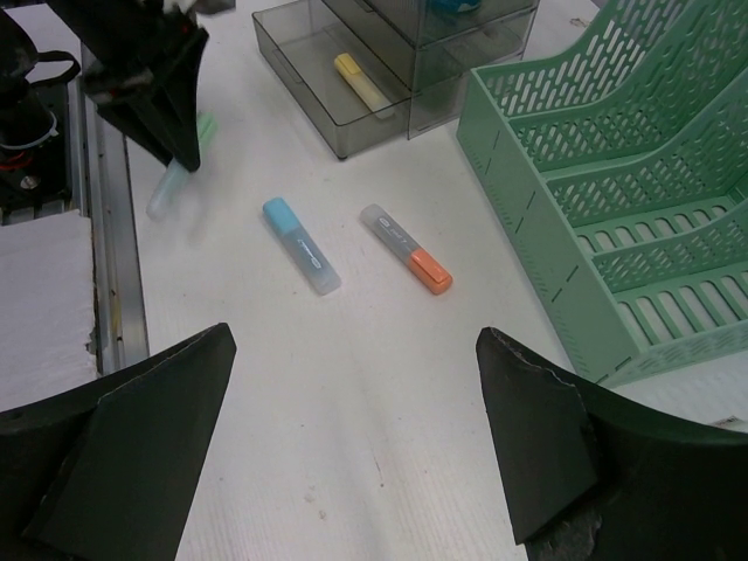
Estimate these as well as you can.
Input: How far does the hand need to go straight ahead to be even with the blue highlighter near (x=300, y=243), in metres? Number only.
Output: 0.228
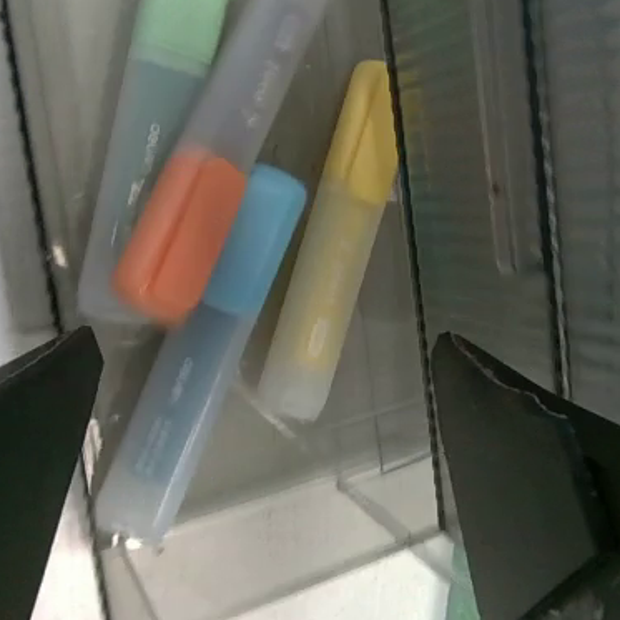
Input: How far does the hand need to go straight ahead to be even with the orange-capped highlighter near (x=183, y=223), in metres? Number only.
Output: 0.033
